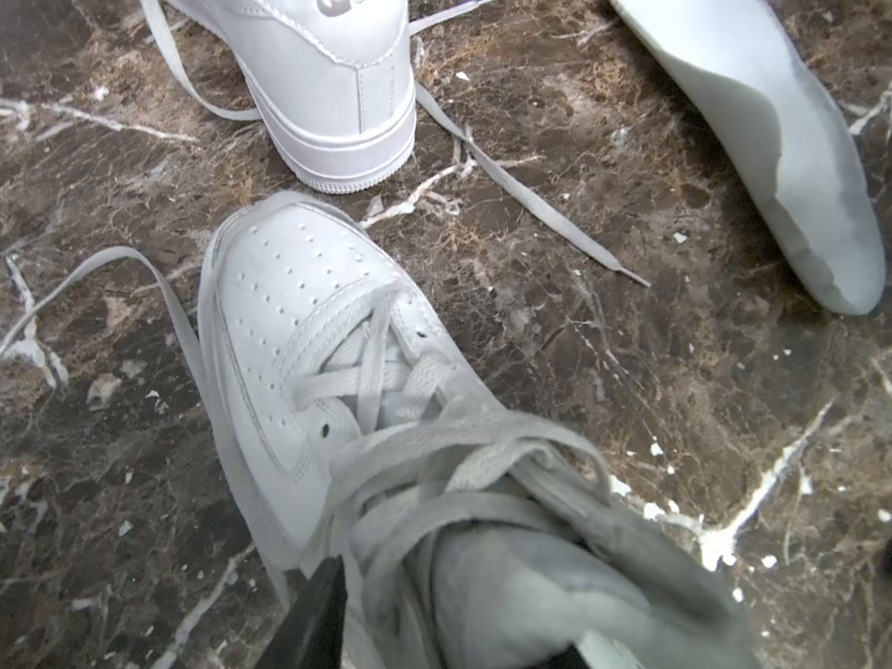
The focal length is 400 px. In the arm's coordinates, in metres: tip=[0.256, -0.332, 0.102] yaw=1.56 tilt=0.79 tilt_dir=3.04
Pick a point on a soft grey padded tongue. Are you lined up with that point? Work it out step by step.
Soft grey padded tongue: at (519, 593)
Going straight down, the gripper lands at: (395, 533)
Offset right in the picture ≈ 0.013 m
Offset up in the picture ≈ 0.003 m
Picture right, in the arm's axes = (cos(yaw), sin(yaw)) = (cos(1.56), sin(1.56)) = (0.011, 1.000)
Picture up, in the arm's axes = (-sin(yaw), cos(yaw)) = (-1.000, 0.011)
Move = offset right × picture right + offset up × picture up = 0.013 × (0.011, 1.000) + 0.003 × (-1.000, 0.011) = (-0.003, 0.013) m
Goal = tip + move = (0.256, -0.332) + (-0.003, 0.013) = (0.253, -0.319) m
Length of the move = √((-0.003)² + 0.013²) = 0.013 m
Lined up (within 0.02 m)? 0.013 < 0.02, so yes
